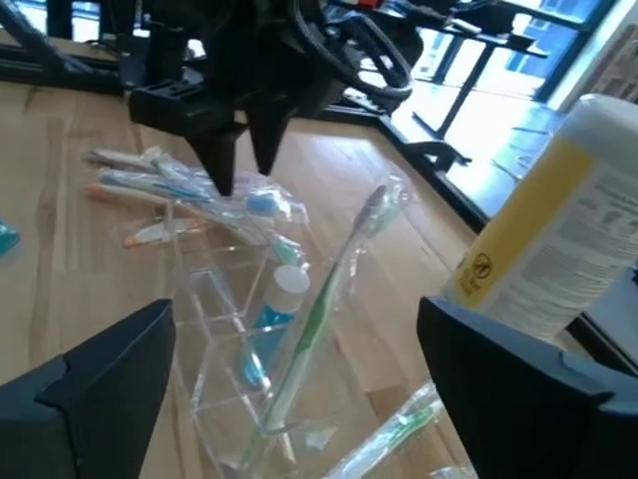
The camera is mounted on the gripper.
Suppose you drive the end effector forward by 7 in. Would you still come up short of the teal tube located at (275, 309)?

No

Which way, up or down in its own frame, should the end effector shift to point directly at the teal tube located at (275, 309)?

Down

